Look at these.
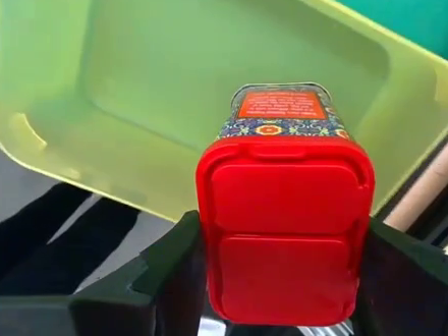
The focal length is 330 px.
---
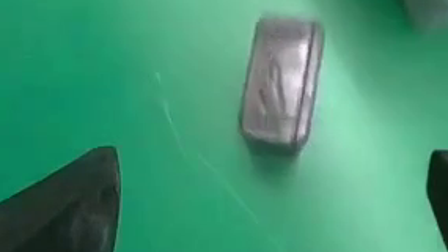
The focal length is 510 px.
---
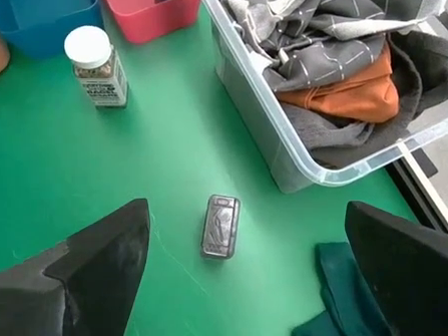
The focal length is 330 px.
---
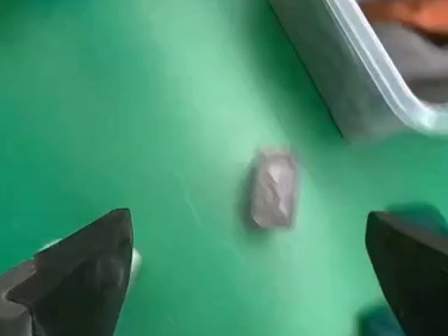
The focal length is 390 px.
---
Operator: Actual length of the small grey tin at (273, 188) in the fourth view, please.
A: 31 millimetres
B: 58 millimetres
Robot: B: 58 millimetres
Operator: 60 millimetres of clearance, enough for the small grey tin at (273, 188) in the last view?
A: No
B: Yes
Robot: B: Yes
